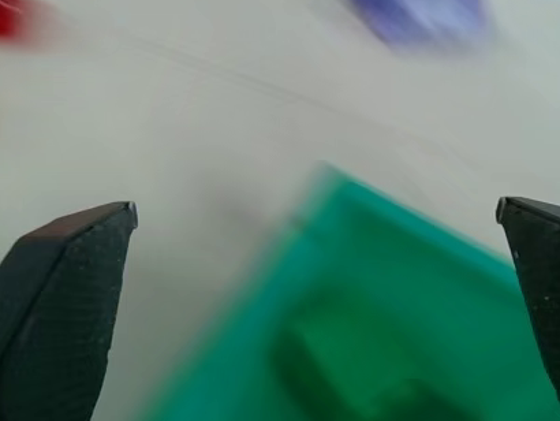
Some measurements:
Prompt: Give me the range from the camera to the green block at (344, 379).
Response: 19.6 cm.

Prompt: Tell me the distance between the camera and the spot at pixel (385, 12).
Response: 44.2 cm.

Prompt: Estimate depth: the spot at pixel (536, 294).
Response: 9.0 cm.

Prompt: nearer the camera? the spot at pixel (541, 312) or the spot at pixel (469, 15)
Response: The spot at pixel (541, 312).

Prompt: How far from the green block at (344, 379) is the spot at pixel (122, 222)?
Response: 12.6 cm.

